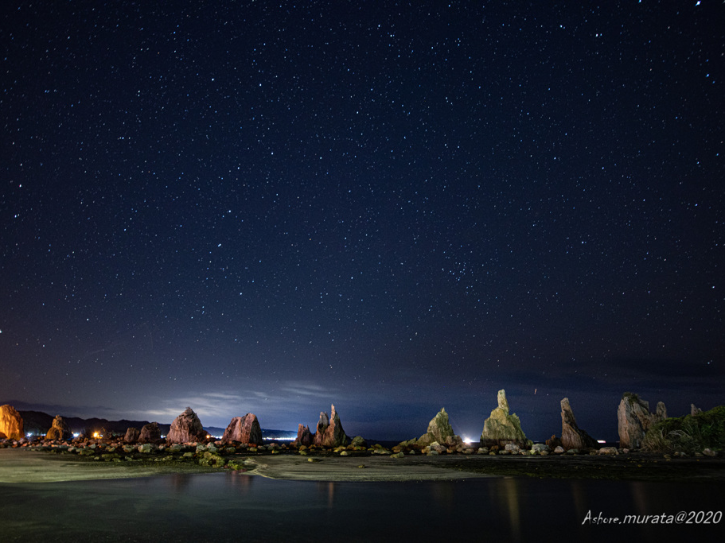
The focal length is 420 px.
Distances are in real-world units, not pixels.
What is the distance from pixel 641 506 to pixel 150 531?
19316mm

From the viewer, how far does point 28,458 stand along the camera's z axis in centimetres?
4208

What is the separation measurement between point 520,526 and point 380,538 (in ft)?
16.7

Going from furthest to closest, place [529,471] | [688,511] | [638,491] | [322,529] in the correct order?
[529,471]
[638,491]
[688,511]
[322,529]

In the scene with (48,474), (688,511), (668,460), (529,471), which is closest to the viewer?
(688,511)

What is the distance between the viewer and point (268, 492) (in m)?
20.8

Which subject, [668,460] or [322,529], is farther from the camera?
[668,460]

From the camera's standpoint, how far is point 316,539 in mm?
11571

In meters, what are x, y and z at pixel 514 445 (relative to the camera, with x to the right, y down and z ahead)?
(26.68, 31.03, 74.61)

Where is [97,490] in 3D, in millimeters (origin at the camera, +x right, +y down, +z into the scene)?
(-13043, 10844, 20290)

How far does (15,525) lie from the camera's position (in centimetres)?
1234

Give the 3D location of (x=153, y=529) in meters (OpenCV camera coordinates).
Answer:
(-6.19, 7.70, 12.28)

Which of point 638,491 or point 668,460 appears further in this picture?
point 668,460

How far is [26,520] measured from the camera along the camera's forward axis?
43.1 ft

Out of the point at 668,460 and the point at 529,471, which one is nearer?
the point at 529,471

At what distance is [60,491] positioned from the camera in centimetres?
1963

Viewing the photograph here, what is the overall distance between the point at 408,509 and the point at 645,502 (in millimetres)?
11305

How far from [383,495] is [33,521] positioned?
13922 millimetres

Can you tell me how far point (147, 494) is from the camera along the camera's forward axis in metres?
19.3

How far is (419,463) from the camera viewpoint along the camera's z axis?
45.0 meters

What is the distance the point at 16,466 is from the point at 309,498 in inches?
1162

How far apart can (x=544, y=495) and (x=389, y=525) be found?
11.1m

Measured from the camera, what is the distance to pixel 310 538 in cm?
1165
